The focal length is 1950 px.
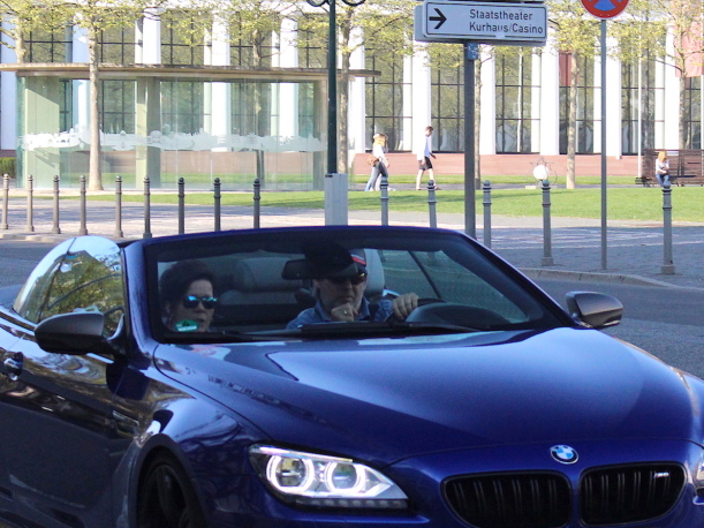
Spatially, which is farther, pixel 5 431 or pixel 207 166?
pixel 207 166

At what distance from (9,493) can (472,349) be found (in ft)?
5.96

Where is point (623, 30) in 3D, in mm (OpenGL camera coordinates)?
(8772, 7545, -62559)

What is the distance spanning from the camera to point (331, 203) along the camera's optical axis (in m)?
22.6

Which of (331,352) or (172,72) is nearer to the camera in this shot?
(331,352)

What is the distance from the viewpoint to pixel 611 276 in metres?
21.5

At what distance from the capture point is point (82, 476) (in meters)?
6.15

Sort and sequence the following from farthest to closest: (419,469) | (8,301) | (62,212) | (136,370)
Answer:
(62,212)
(8,301)
(136,370)
(419,469)

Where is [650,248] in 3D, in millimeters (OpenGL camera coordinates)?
(4130, 218, -26771)

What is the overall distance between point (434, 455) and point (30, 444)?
193 cm

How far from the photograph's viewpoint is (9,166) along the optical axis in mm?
63005

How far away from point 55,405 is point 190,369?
76cm

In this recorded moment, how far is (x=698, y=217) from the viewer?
35792 millimetres

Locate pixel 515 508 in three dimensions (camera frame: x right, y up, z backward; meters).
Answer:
(0.43, -0.65, -5.12)

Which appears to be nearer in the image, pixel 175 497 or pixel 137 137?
pixel 175 497

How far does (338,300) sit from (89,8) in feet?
144

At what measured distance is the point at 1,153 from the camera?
74989 mm

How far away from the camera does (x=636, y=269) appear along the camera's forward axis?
22752 mm

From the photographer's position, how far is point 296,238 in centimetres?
669

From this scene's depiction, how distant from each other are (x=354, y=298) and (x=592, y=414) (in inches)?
52.1

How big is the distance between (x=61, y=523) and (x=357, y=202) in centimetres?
3827

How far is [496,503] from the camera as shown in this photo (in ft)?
16.8

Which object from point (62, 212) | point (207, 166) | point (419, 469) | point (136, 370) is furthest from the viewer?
point (207, 166)
